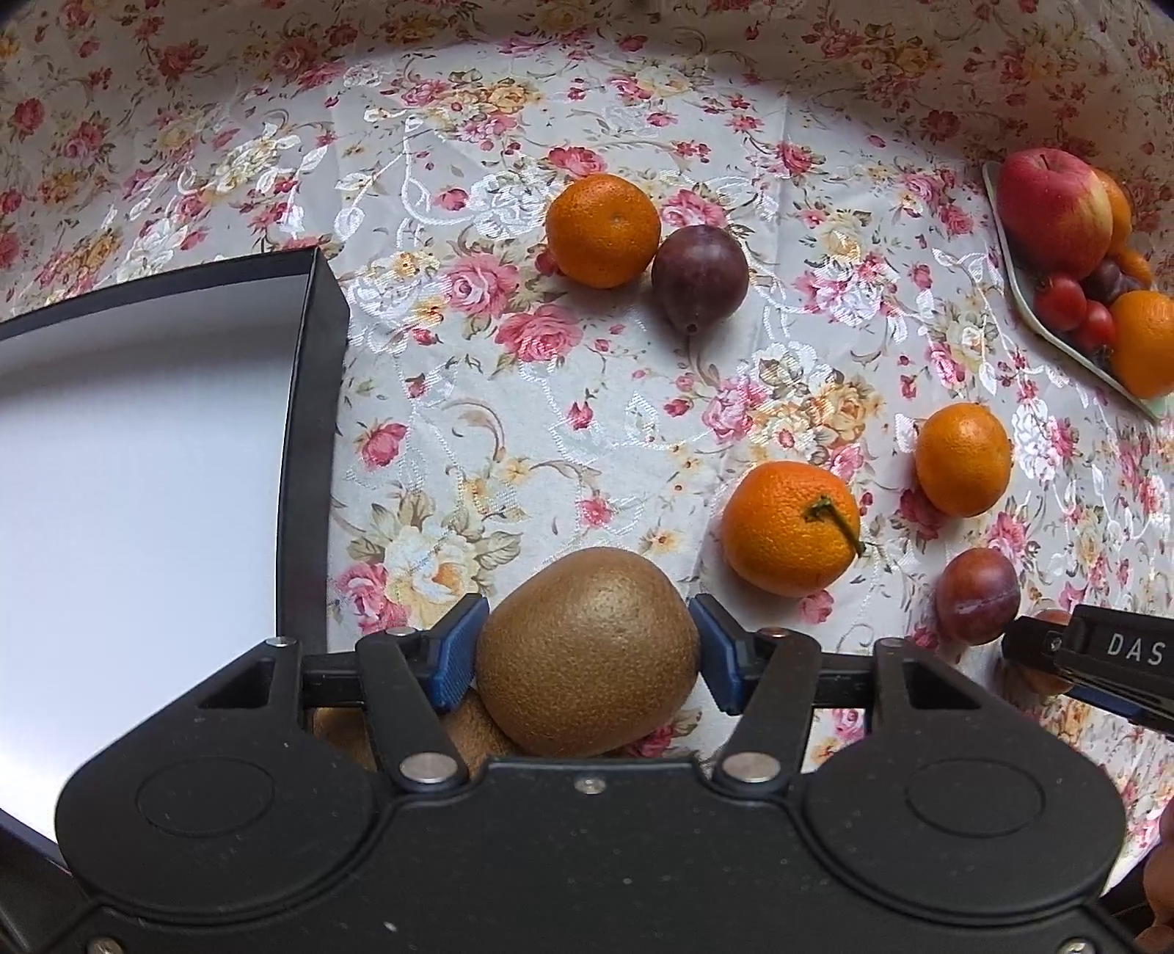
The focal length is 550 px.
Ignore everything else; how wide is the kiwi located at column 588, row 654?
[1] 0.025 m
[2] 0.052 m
2
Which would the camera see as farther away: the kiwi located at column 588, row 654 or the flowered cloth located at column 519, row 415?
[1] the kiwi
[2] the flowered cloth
2
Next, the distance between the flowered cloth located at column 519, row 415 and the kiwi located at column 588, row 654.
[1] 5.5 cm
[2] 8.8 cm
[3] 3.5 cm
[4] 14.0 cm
2
